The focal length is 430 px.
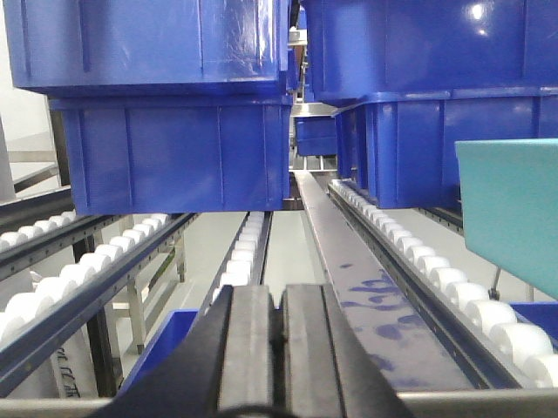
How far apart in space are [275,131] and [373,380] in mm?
564

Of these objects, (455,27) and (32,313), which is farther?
(455,27)

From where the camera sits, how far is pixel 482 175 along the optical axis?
392 millimetres

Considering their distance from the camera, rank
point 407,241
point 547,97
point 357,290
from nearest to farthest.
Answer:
point 357,290
point 407,241
point 547,97

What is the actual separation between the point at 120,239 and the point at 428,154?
437 mm

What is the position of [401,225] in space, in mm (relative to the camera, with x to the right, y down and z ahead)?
(167, 45, 542)

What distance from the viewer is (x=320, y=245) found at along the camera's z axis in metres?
0.459

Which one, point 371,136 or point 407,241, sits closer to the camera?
point 407,241

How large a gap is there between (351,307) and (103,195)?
0.483 m

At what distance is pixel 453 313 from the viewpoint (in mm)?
294

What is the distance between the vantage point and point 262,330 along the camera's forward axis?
0.305 feet

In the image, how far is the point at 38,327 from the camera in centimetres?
30.6

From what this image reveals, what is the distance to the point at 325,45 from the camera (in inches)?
28.23

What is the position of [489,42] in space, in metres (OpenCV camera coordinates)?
(0.340, -0.227, 0.668)

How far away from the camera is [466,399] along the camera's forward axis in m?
0.173

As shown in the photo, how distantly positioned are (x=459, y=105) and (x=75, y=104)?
544mm

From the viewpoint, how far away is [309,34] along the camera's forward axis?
74.6 cm

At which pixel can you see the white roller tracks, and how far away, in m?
(418, 262), 0.396 m
